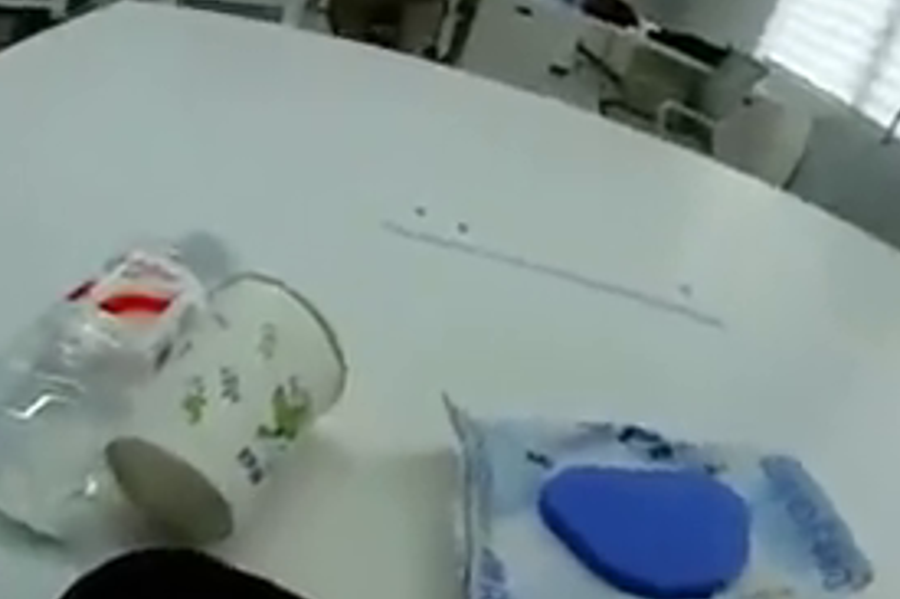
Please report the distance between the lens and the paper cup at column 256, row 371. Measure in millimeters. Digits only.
228
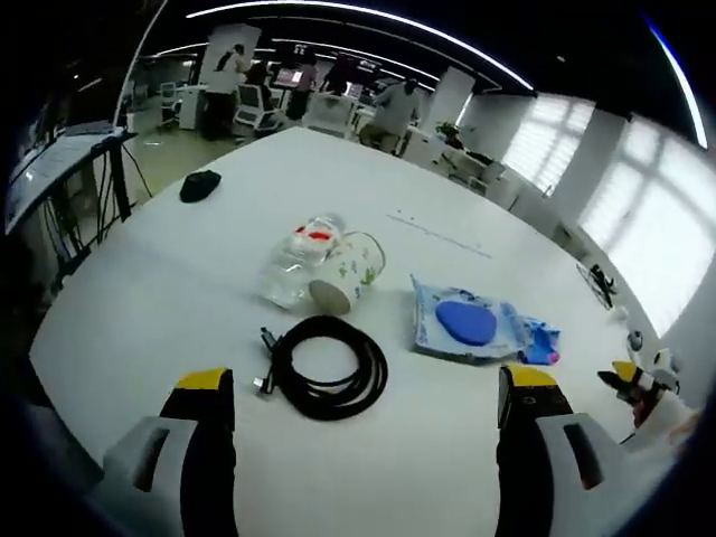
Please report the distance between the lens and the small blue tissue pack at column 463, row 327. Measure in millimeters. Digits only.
307
